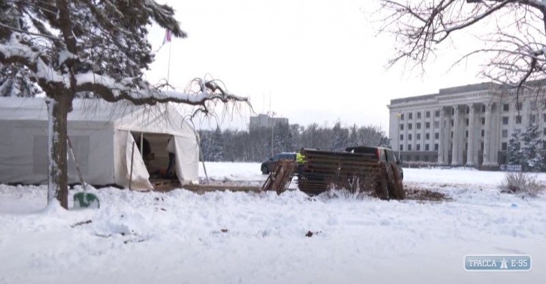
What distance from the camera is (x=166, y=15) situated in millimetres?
12898

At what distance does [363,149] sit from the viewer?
54.2ft

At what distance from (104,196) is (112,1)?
5150 millimetres

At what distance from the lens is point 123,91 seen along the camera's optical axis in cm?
877

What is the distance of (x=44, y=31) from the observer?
12406 millimetres

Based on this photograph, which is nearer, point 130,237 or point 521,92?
point 130,237

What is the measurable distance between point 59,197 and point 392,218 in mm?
7025

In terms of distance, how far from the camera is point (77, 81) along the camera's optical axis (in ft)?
27.7

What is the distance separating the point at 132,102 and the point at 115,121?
4516 mm

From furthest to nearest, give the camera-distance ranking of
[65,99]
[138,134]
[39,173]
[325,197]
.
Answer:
1. [138,134]
2. [39,173]
3. [325,197]
4. [65,99]

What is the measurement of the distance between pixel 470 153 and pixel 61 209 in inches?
3319

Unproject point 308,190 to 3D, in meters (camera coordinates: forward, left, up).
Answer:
(12.63, -1.16, -1.58)

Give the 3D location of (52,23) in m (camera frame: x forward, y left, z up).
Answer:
(9.95, 5.62, 3.02)

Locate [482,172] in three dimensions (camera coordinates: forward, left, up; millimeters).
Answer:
(45594, -24499, -3545)

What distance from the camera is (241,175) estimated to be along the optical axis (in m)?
26.0

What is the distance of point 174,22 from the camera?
43.9 ft

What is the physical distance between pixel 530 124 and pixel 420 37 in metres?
59.3

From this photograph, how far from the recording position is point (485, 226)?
7551 mm

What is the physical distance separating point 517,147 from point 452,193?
51.8 meters

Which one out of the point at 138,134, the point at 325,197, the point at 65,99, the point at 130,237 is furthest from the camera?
the point at 138,134

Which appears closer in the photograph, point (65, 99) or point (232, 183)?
point (65, 99)

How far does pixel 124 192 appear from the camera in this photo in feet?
36.0

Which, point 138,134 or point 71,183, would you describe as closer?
point 71,183
